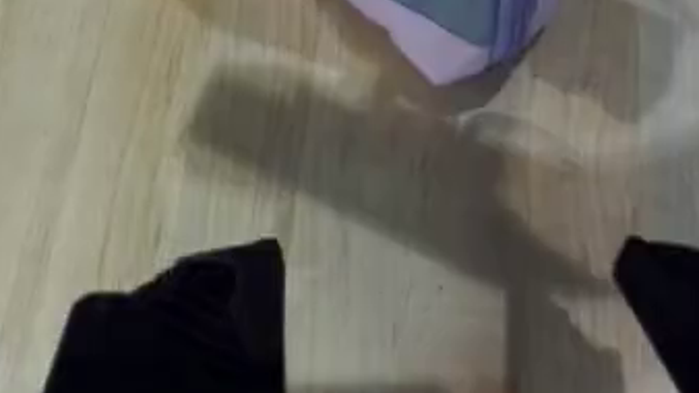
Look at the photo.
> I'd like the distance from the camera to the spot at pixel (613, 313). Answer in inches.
Estimated at 11.7 inches.
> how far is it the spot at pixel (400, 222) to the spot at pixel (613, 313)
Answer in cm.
It's about 8.8 centimetres.
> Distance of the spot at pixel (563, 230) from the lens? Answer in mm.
It's roughly 307 millimetres from the lens.
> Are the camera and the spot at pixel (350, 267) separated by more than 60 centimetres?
no
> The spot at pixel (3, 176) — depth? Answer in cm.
29.1 centimetres.
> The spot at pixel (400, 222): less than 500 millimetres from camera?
yes
